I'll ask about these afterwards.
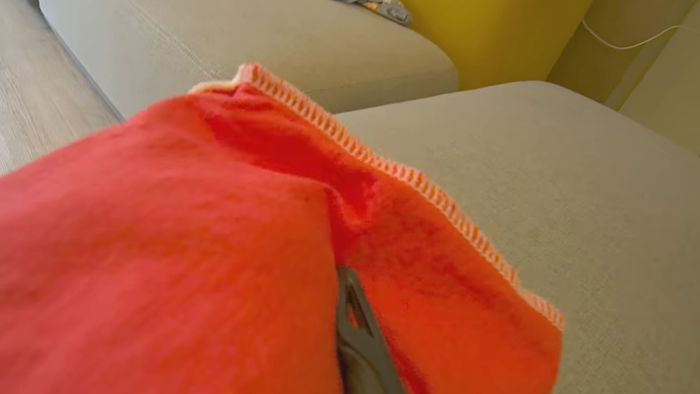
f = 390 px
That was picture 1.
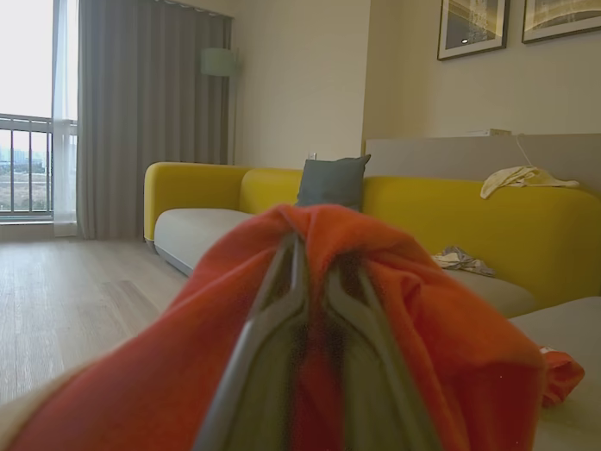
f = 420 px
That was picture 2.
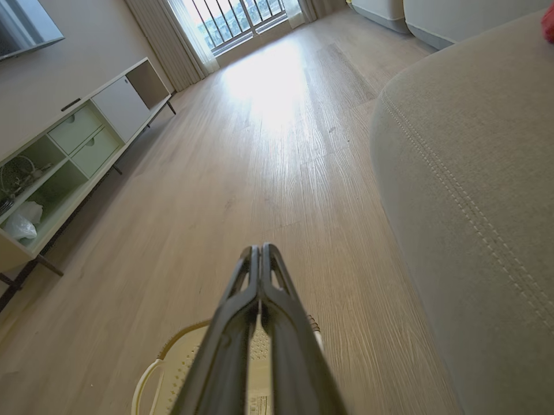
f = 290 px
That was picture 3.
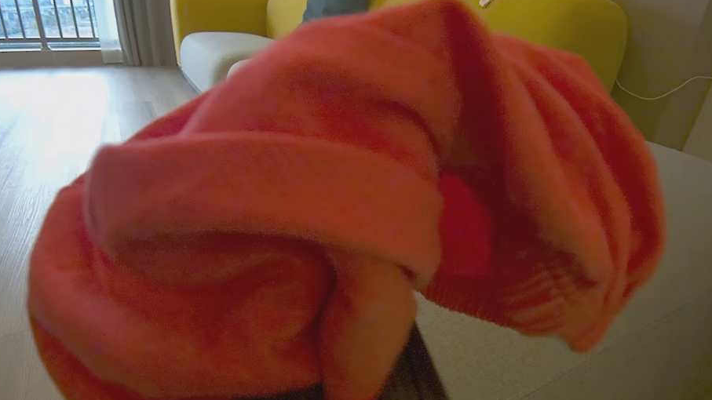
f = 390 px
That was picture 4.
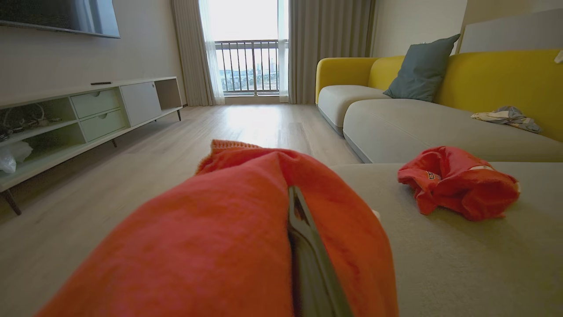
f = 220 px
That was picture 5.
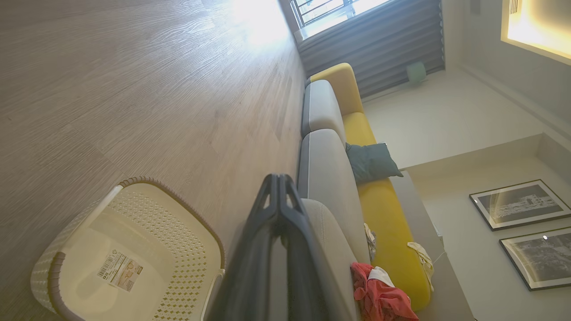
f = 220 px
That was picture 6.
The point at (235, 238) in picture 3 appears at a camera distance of 0.88 meters.
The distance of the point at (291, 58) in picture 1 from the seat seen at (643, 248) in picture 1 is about 0.47 meters.
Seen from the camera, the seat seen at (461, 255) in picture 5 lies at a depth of 0.27 meters.
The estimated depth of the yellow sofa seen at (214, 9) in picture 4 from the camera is 2.50 meters.
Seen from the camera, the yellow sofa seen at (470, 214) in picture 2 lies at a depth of 1.53 meters.
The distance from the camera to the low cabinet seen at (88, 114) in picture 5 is 1.36 meters.
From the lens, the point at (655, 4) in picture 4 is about 0.97 meters away.
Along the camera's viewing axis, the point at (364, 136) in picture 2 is 2.48 meters out.
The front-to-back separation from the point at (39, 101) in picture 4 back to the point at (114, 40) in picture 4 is 1.03 meters.
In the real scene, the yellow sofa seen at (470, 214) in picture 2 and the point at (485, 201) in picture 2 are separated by 0.07 meters, point to point.
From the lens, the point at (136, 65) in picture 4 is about 3.04 meters away.
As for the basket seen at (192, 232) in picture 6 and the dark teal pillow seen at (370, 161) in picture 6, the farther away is the dark teal pillow.
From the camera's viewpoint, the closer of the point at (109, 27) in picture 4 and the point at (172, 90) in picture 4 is the point at (172, 90) in picture 4.
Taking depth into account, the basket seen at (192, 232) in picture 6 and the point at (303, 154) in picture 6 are 1.29 meters apart.
